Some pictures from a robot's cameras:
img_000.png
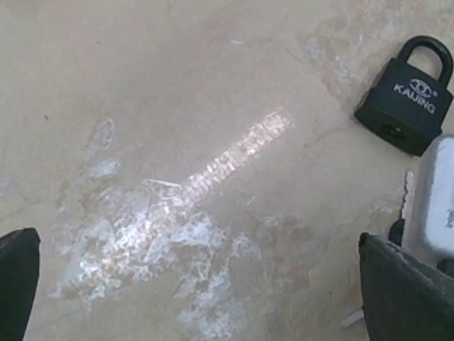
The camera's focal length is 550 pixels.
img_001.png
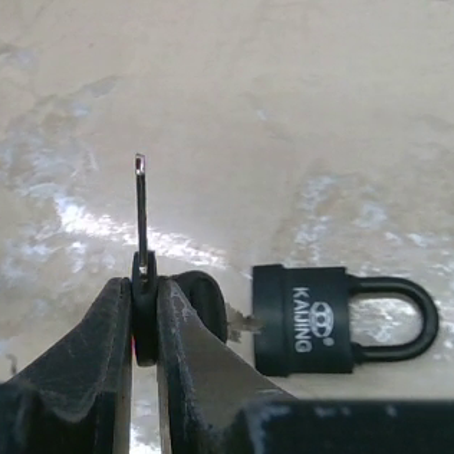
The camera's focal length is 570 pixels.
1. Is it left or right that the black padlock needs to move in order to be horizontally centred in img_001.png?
Left
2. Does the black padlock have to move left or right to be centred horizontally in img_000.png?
Left
